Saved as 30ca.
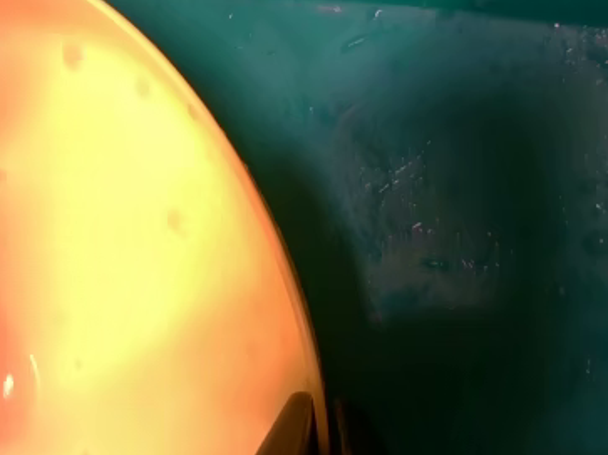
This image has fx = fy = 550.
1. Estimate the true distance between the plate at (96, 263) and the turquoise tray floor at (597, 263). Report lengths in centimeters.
9.5
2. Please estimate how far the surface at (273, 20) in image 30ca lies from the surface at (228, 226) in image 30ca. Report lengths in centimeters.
3.9
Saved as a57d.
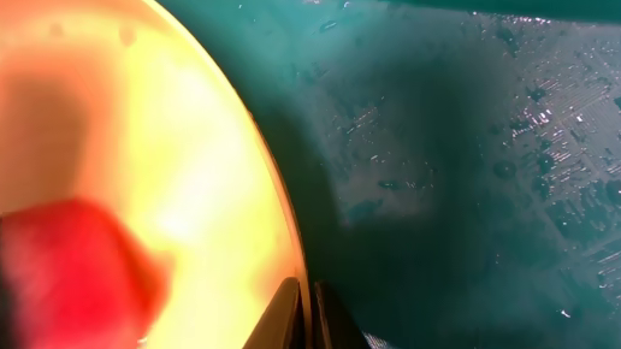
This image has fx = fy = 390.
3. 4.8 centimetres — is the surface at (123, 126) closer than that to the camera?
No.
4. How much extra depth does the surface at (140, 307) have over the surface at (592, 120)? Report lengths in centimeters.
3.2
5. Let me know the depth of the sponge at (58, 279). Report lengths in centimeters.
10.4
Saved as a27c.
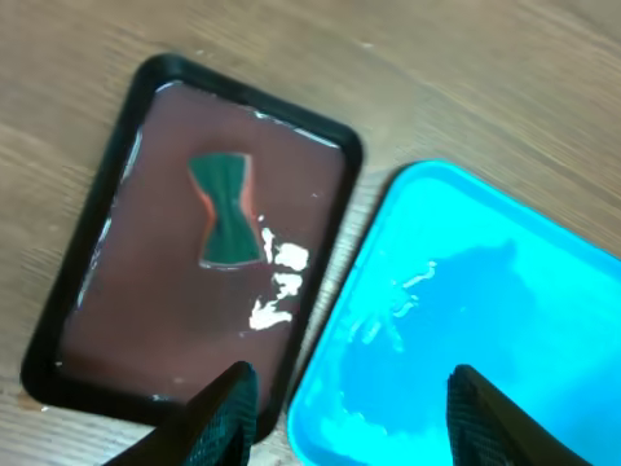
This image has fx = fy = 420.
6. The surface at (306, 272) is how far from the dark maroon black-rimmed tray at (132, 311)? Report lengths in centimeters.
14.5
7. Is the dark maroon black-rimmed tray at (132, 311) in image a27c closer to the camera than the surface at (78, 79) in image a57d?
No.
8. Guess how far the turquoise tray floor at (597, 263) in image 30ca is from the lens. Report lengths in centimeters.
8.5
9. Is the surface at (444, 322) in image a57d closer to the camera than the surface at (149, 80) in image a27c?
Yes.
